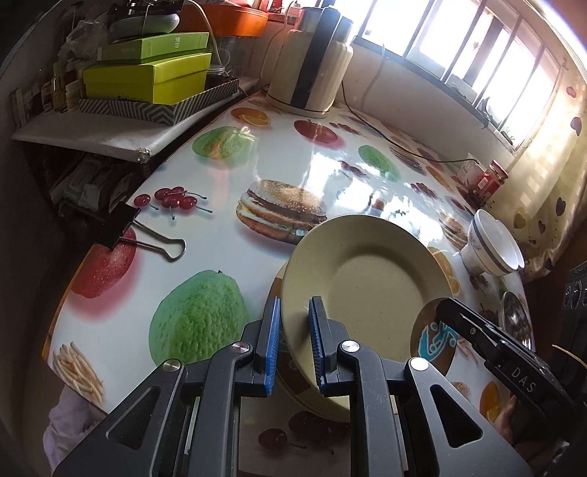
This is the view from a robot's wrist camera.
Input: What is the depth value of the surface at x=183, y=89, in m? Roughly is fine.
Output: 0.29 meters
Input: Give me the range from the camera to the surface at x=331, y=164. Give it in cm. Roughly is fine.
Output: 31 centimeters
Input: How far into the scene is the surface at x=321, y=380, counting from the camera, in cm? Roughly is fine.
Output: 7 centimeters
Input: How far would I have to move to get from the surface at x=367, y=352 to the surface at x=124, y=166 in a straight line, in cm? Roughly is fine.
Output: 70 centimeters
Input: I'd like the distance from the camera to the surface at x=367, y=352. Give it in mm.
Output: 73 millimeters
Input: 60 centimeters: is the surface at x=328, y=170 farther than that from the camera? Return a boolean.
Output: false
